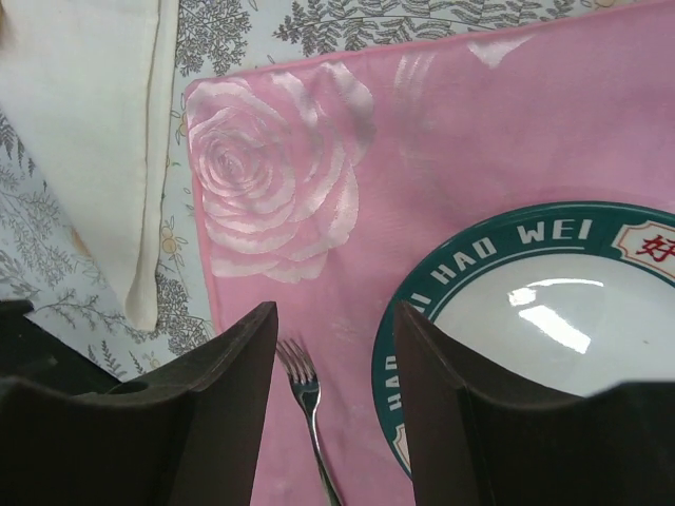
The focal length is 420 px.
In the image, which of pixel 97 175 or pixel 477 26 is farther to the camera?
pixel 97 175

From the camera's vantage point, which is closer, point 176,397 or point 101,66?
point 176,397

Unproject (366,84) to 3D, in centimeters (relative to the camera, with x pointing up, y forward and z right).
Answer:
(8.8, 21.0, 1.5)

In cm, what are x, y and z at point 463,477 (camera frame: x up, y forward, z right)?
(-3.6, 6.7, 2.1)

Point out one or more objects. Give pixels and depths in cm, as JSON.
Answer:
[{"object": "green-rimmed plate", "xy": [496, 242], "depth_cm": 20.4}, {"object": "silver fork", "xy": [307, 391], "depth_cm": 28.2}]

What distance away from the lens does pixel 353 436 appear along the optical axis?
0.908ft

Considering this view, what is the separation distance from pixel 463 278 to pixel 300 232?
10.0cm

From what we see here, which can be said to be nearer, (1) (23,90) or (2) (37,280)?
(1) (23,90)

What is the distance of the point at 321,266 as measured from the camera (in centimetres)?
25.5

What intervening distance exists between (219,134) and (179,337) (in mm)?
162

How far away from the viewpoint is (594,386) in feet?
0.69

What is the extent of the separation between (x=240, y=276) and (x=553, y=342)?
18.7 cm

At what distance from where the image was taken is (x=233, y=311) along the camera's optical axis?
0.916ft

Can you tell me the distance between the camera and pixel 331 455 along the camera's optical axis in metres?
0.29

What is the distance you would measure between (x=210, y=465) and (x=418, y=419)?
5.1 cm

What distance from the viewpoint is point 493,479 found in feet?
0.20

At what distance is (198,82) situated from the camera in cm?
23.8

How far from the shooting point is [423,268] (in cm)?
21.4
